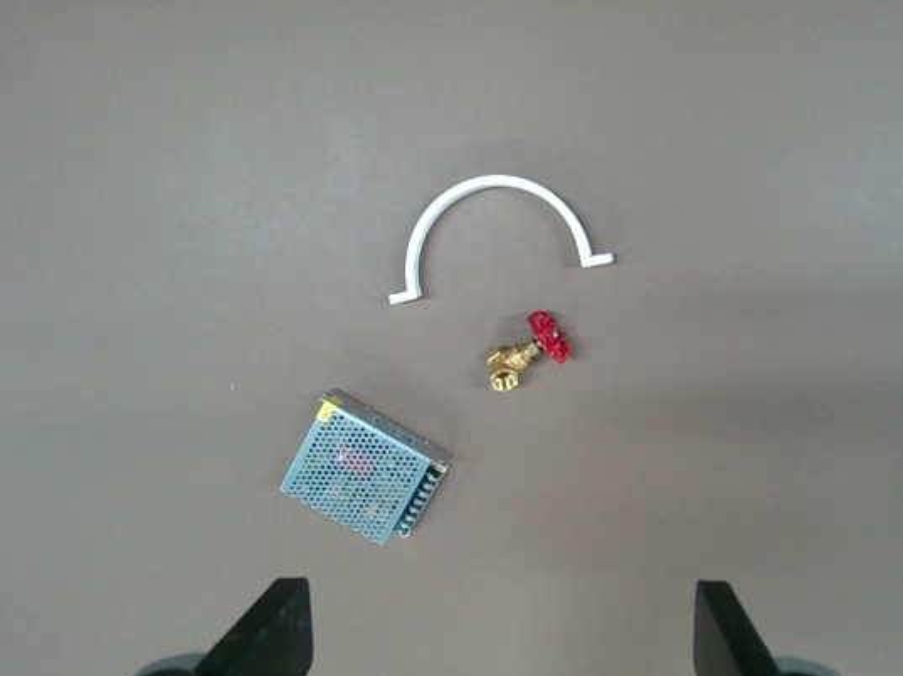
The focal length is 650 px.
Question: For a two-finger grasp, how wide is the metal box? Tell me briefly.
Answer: Somewhere near 12.5 cm.

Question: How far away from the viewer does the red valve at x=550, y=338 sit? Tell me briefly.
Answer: Depth: 55.6 cm.

